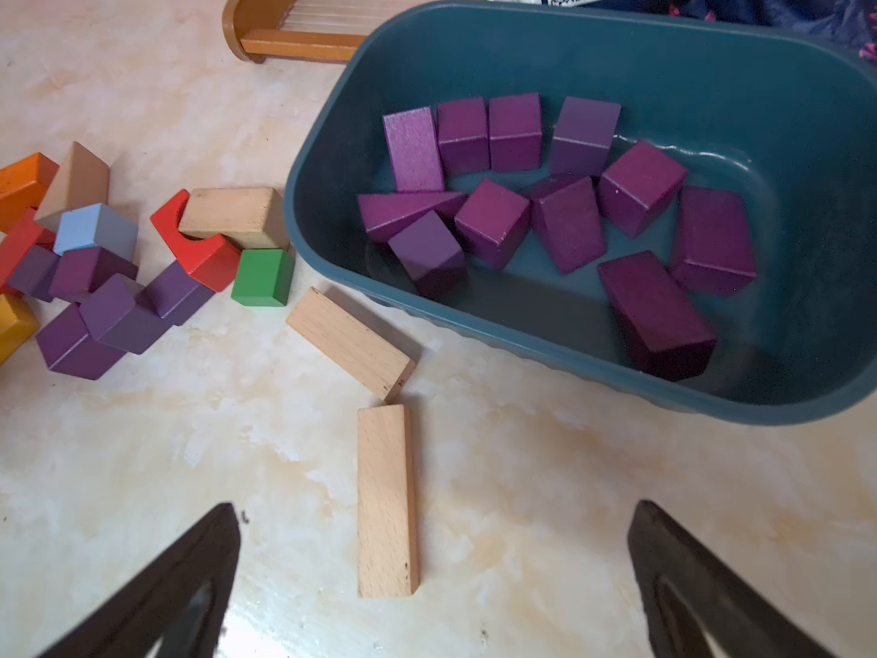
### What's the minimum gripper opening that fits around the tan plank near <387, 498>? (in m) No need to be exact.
Approx. 0.03 m

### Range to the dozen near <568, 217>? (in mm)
Approx. 208 mm

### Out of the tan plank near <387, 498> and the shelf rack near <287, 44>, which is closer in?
The tan plank

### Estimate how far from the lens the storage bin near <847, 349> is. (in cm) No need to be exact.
Approx. 14 cm

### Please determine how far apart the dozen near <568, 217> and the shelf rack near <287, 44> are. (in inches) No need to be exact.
Approx. 10 in

